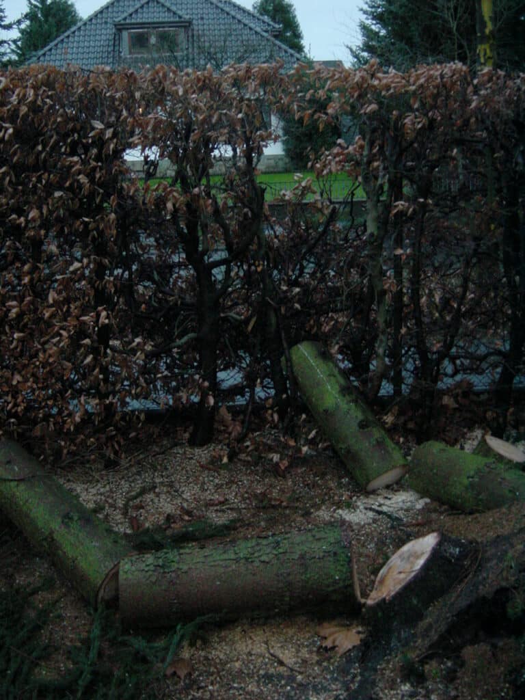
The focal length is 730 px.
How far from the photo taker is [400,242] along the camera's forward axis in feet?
17.2

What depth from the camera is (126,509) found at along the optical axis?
16.0 ft

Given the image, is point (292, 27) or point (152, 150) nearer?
point (152, 150)

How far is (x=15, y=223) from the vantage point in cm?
489

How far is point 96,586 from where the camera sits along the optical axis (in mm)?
3684

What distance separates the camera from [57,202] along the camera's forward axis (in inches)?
188

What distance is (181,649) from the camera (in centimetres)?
345

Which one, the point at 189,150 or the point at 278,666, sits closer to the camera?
the point at 278,666

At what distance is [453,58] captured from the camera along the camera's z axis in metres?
16.3

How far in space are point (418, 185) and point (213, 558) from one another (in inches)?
114

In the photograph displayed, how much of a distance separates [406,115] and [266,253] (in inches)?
53.5

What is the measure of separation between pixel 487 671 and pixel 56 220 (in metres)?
3.75

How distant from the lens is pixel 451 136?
4.93 meters

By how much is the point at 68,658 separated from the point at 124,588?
0.39 m

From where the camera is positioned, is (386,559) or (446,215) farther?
(446,215)

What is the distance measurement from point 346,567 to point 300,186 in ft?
9.31

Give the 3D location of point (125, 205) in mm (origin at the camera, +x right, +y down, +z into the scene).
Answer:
(-932, -983, 4977)

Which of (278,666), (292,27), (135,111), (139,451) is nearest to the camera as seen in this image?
(278,666)

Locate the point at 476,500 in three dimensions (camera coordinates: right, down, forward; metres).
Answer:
(1.25, 0.88, 4.29)

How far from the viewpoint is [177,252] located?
5.42 metres

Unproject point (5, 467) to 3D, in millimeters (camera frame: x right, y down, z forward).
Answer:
(-1560, 715, 4438)

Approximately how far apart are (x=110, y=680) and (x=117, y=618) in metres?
0.45

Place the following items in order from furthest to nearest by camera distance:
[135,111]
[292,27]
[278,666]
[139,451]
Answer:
[292,27], [139,451], [135,111], [278,666]
